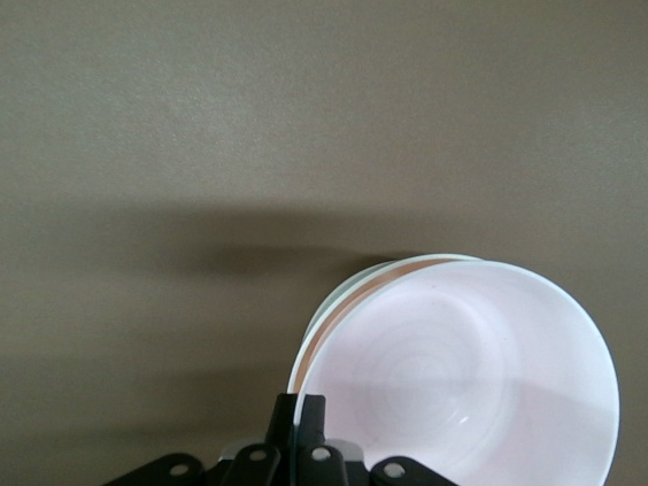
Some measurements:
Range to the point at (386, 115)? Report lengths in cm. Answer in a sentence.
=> The estimated depth of the point at (386, 115) from the camera is 20.1 cm.
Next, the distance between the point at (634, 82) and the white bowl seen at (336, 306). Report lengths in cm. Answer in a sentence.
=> Measured point to point, the point at (634, 82) and the white bowl seen at (336, 306) are 18.8 cm apart.
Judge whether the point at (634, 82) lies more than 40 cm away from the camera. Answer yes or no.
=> No.
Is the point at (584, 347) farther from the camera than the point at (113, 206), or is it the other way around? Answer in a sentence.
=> Of the point at (584, 347) and the point at (113, 206), the more distant from the viewpoint is the point at (113, 206).
